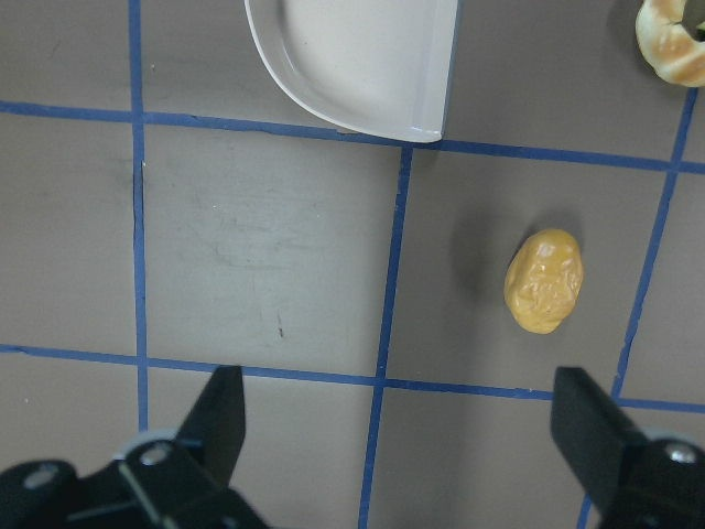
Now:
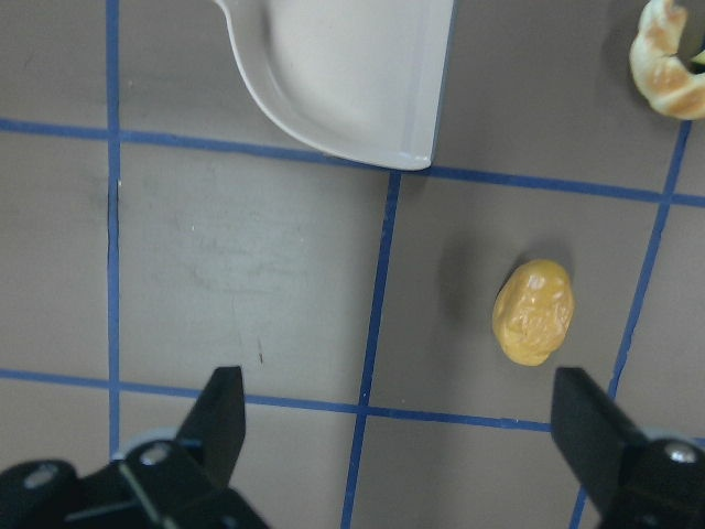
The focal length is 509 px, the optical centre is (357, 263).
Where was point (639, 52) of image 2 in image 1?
[645, 20]
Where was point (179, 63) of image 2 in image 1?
[197, 46]
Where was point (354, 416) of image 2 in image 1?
[371, 388]
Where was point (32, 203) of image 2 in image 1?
[62, 184]
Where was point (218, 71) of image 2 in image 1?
[235, 53]
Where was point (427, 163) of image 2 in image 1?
[438, 137]
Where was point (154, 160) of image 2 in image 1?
[176, 140]
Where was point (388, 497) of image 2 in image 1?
[406, 464]
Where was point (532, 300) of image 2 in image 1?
[542, 267]
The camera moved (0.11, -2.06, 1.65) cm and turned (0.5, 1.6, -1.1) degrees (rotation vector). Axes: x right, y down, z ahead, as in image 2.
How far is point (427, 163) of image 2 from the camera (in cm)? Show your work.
Same point in image 1: (438, 137)
Lens distortion: small
With the camera's turn undone = (438, 137) rotated by (-0.5, -1.6, 1.1) degrees = (426, 144)
Parallax in y = 144 - 163 = -19 px
Pixels from centre = 144 - 263 = -119 px
Depth = (focal length * move down - pixels from centre * move ahead) / parallax = (509 * (-2.06) - (-119) * 1.65) / (-19) = (-1048.54 - (-196.35)) / (-19) = -852.19 / (-19) = 44.9 cm
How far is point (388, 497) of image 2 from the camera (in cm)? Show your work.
Same point in image 1: (406, 464)
Lens distortion: small
With the camera's turn undone = (406, 464) rotated by (-0.5, -1.6, 1.1) degrees = (388, 469)
Parallax in y = 469 - 497 = -28 px
Pixels from centre = 469 - 263 = 206 px
Depth = (focal length * move down - pixels from centre * move ahead) / parallax = (509 * (-2.06) - 206 * 1.65) / (-28) = (-1048.54 - 339.9) / (-28) = -1388.44 / (-28) = 49.6 cm
